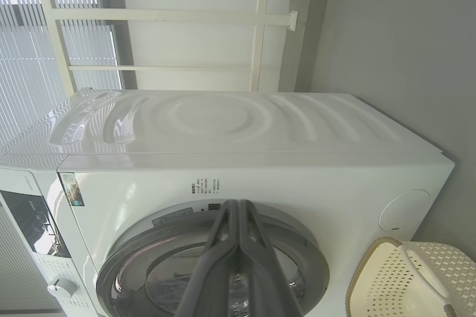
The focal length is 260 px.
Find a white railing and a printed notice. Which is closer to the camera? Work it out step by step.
White railing: at (258, 18), depth ≈ 112.4 cm
Printed notice: at (207, 184), depth ≈ 43.6 cm
Comparison: 43.6 < 112.4
Closer: printed notice
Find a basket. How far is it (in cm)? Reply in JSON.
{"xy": [429, 308], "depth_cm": 55.7}
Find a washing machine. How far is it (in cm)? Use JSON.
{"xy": [115, 178], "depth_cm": 41.1}
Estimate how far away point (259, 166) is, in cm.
43.1
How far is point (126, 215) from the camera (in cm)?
45.6
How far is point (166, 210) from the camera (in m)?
0.455
